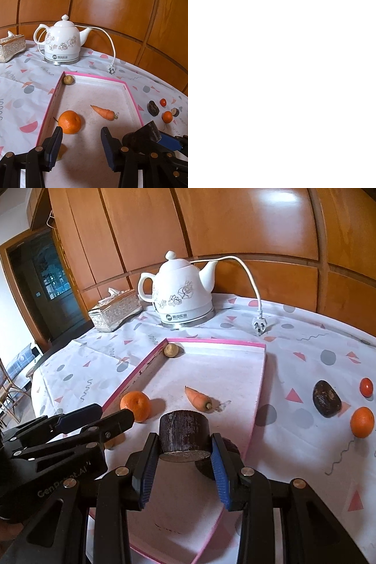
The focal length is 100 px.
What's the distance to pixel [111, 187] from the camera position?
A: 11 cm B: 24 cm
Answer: A
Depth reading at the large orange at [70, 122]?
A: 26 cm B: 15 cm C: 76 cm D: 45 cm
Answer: B
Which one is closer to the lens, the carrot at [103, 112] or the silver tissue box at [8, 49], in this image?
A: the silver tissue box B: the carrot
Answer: B
